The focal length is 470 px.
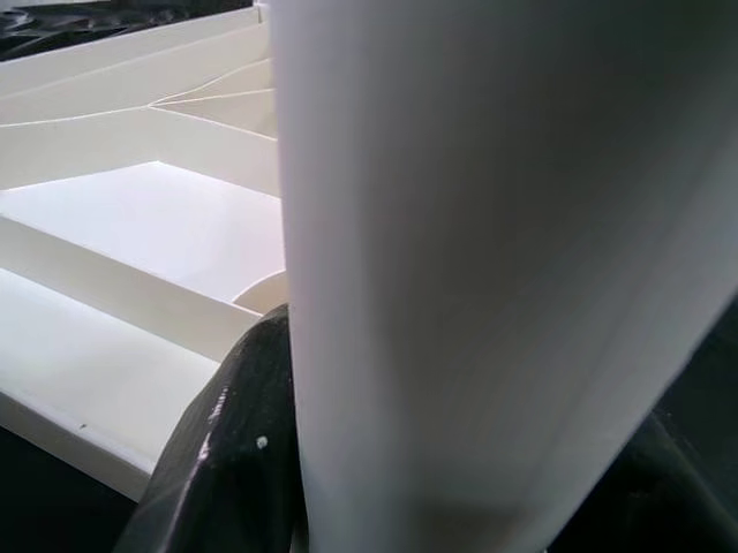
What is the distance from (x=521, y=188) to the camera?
0.153 ft

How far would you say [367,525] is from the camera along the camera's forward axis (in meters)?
0.06

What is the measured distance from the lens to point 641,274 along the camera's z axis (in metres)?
0.05

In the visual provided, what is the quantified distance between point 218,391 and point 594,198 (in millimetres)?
50

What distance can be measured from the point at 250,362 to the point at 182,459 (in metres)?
0.01

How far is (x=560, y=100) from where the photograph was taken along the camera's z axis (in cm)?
4.3

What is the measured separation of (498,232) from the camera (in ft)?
0.16

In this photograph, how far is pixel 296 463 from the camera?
0.06 m

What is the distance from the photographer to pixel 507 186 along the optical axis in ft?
0.15

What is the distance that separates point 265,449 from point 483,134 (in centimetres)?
4.4

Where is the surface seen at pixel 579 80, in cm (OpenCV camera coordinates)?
(1.9, -1.7, 4.2)

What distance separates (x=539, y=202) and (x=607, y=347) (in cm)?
2.2

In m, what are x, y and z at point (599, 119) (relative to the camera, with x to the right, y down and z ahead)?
(0.021, -0.014, 0.043)

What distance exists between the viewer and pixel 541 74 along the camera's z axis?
42 mm

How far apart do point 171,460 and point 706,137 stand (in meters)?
0.07

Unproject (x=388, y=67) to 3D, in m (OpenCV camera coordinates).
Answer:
(0.002, -0.019, 0.045)

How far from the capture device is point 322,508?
0.06 metres

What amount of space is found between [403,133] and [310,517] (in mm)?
50
